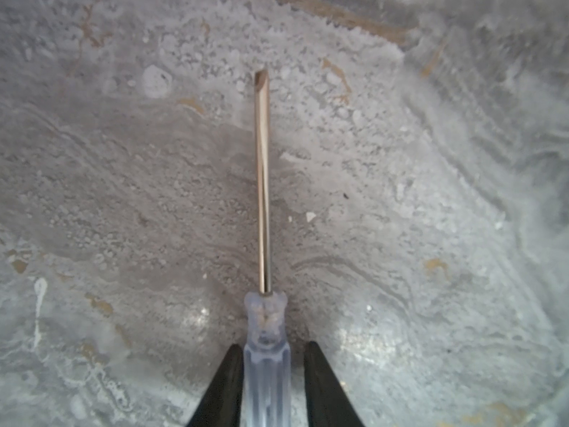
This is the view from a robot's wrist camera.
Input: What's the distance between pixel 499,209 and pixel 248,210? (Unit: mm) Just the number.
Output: 95
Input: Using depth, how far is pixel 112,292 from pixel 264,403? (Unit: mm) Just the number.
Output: 72
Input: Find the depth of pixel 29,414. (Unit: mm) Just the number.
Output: 94
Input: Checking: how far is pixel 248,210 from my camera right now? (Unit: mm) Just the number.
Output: 89
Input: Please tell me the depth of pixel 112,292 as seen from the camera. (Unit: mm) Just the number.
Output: 90
